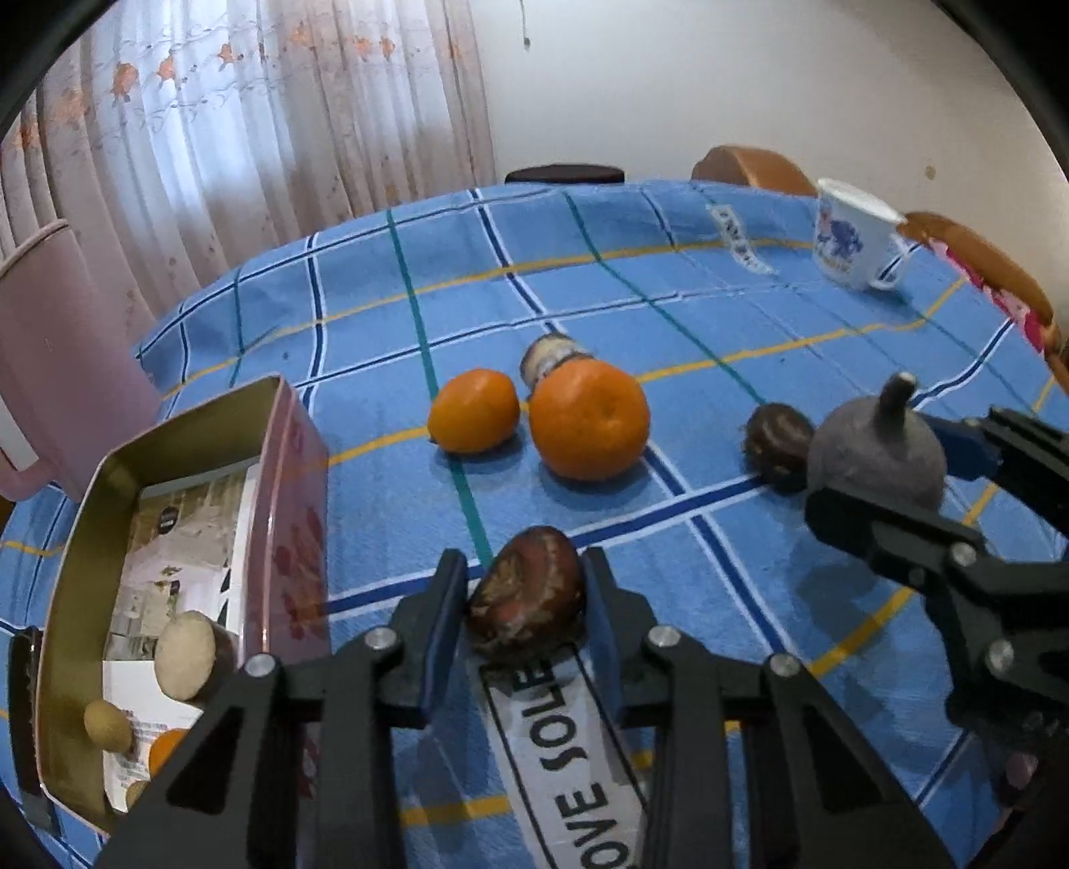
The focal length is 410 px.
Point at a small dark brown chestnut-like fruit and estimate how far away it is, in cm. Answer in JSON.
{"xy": [525, 607], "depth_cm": 10.3}
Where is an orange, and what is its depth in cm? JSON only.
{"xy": [588, 408], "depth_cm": 14.1}
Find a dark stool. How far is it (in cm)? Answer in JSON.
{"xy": [558, 173], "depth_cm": 166.8}
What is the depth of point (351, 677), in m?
0.065
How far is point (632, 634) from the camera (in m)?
0.079
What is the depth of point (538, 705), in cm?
10.6
